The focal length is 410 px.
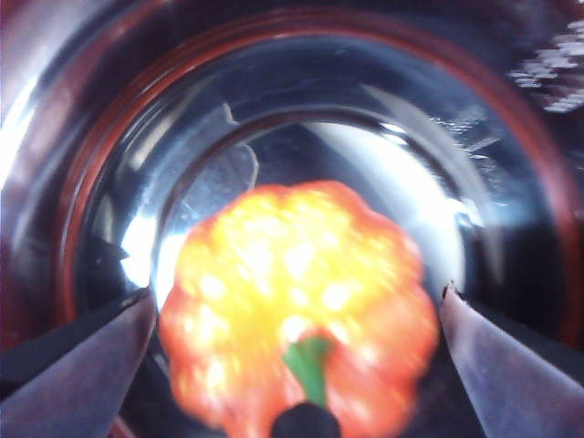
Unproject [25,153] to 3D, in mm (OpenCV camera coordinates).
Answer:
(-86, -20, 129)

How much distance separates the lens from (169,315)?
106 mm

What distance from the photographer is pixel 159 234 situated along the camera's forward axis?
0.17m

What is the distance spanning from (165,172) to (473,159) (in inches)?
4.85

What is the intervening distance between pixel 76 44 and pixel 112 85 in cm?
1.9

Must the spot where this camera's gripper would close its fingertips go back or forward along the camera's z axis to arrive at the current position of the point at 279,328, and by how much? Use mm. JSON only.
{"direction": "back", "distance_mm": 35}

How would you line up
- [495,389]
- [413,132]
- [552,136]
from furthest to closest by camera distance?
[413,132] → [552,136] → [495,389]

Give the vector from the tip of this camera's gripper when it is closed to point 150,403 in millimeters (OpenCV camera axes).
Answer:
(-52, 39, 10)

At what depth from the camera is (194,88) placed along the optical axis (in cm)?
15.9

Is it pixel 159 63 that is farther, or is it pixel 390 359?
pixel 159 63

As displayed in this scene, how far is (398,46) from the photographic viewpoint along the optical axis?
0.15 m

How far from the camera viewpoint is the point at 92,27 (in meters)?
0.12

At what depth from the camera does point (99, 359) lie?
0.09 metres

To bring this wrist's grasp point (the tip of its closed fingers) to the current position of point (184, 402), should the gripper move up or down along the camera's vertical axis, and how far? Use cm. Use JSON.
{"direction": "down", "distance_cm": 2.0}

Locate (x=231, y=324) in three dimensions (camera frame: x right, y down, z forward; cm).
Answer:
(-1.6, 2.6, 10.0)

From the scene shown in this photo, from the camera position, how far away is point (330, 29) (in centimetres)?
14.9

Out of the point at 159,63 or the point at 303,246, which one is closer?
the point at 303,246

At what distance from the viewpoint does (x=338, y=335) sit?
98 mm

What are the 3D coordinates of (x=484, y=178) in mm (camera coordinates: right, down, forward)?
(72, -15, 162)

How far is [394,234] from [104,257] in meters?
0.11

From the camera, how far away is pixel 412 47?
0.15 m

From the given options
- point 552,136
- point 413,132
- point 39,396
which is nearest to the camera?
point 39,396

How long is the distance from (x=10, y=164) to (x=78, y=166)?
0.88 inches

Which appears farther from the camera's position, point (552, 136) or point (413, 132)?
point (413, 132)

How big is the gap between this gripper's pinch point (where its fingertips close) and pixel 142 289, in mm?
65

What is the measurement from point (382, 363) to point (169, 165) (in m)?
0.12
